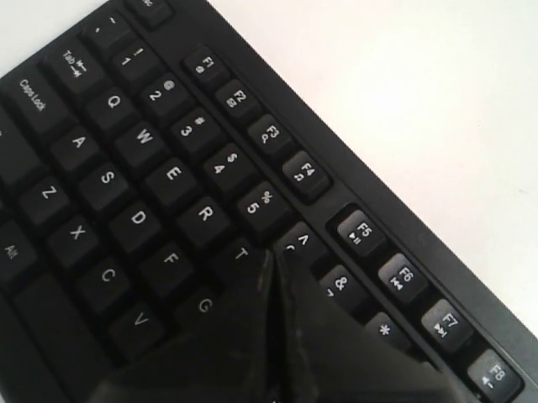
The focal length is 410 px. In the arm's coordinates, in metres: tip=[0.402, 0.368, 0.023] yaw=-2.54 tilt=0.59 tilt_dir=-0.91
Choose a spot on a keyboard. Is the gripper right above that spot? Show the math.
Keyboard: pixel (161, 155)
Going straight down, the gripper lands at: (273, 299)
Offset right in the picture ≈ -0.040 m
Offset up in the picture ≈ 0.049 m
Picture right, in the arm's axes = (cos(yaw), sin(yaw)) = (cos(-2.54), sin(-2.54)) = (-0.824, -0.566)
Picture up, in the arm's axes = (-sin(yaw), cos(yaw)) = (0.566, -0.824)
Move = offset right * picture right + offset up * picture up = -0.040 * (-0.824, -0.566) + 0.049 * (0.566, -0.824) = (0.061, -0.018) m
New position = tip + move = (0.402, 0.368) + (0.061, -0.018) = (0.463, 0.350) m
Length of the move = sqrt(0.061^2 + (-0.018)^2) = 0.064 m
Lined up (within 0.02 m)? 0.064 >= 0.02, so no
